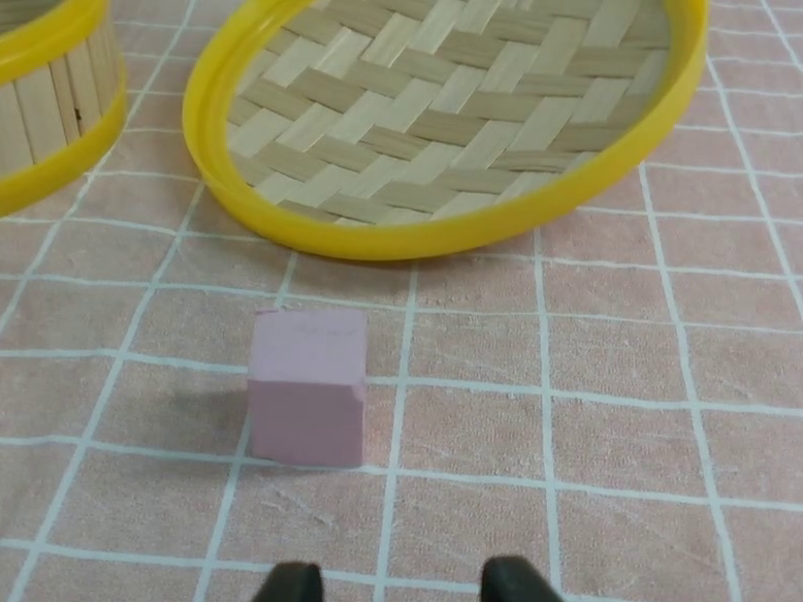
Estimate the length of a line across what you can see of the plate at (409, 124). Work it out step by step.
Real size ≈ 20.2 cm
Edges: (184, 130), (671, 130)
Size in the image = 671 − 184 = 487 px
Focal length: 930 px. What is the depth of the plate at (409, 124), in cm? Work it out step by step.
Depth = focal length × real size ÷ size in the image = 930 × 20.2 ÷ 487 = 38.6 cm
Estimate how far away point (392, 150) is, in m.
0.40
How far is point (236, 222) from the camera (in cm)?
38.7
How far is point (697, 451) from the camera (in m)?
0.29
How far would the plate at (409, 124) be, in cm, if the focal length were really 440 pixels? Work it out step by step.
Depth = focal length × real size ÷ size in the image = 440 × 20.2 ÷ 487 = 18.3 cm
